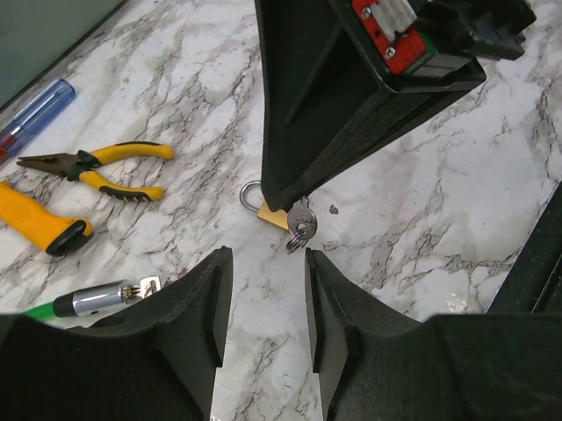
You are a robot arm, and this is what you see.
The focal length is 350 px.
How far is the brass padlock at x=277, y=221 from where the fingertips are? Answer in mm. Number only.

136

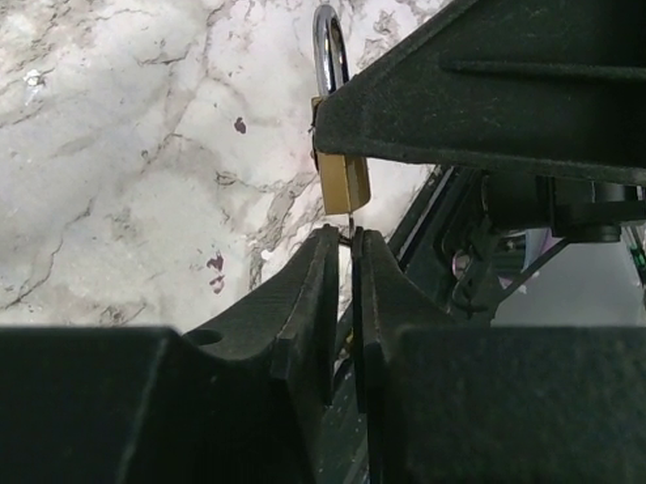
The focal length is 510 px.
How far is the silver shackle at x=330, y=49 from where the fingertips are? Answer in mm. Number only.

54

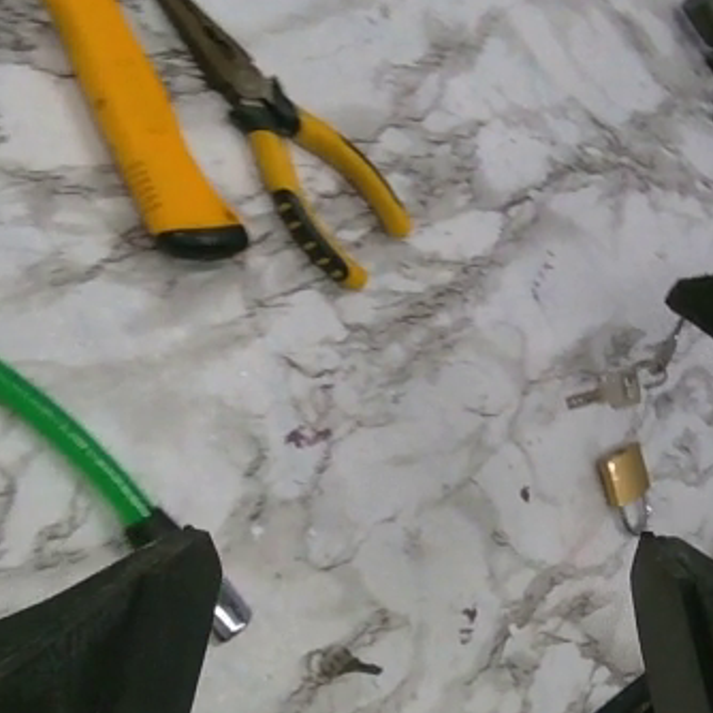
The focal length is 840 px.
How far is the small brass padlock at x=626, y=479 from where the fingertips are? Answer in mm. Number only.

395

